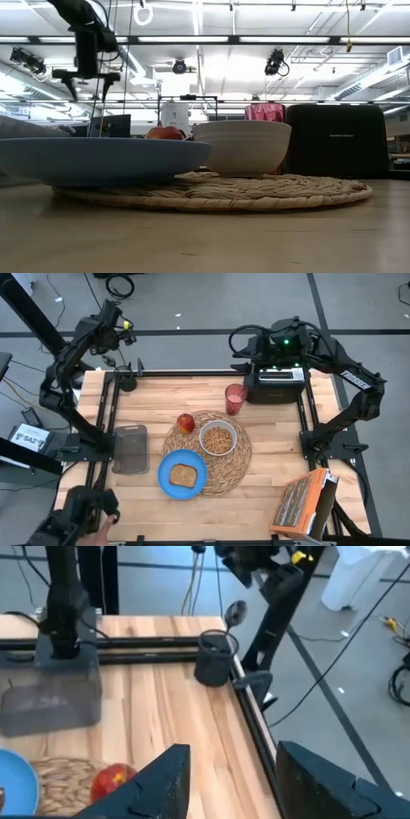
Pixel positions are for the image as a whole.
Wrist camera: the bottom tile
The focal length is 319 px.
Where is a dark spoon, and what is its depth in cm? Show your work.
Position in the image: (233, 613)
Opposite edges: (224, 620), (246, 607)
Apparent size = sqrt((246 - 224)**2 + (620 - 607)**2) = 26 px
Actual size ~ 6.0 cm
Depth = focal length * actual size / apparent size = 319 * 6.0 / 26 = 73.6 cm
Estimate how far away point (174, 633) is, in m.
0.83
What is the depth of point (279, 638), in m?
1.75
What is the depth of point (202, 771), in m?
0.59
